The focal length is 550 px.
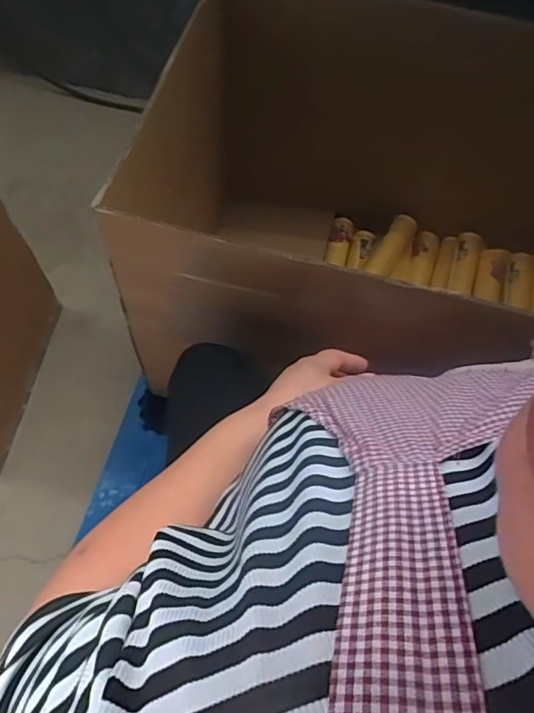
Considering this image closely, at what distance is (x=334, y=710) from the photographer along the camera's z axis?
13.4cm

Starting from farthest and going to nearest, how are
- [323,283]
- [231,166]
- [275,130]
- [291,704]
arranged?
[231,166] > [275,130] > [323,283] > [291,704]

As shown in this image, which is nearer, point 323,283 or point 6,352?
point 323,283

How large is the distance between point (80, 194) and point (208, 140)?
541 millimetres

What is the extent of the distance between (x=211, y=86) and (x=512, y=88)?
2.222ft

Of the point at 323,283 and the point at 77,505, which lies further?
the point at 77,505

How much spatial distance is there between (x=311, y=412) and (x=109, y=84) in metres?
2.149

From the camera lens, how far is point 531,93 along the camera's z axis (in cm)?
127.4

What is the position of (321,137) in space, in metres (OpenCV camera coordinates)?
(0.128, -0.518, 1.296)

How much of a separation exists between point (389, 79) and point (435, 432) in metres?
1.089

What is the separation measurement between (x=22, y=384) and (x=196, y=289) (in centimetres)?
81.3

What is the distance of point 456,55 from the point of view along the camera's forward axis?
1118 millimetres

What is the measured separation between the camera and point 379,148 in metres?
1.374

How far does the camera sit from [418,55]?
1.096 m

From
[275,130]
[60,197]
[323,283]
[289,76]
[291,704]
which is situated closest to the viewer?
[291,704]

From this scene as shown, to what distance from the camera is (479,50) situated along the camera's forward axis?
1.116 meters

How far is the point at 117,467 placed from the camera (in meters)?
1.214

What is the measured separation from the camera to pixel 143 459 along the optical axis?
123.3cm

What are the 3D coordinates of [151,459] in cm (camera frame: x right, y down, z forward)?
(-26.0, 23.2, 123.8)

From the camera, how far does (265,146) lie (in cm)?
132.6

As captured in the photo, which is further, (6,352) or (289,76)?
(6,352)

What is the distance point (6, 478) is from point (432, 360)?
103.7cm

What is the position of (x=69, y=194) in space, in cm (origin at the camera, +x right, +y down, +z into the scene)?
(-59.2, -48.6, 164.5)
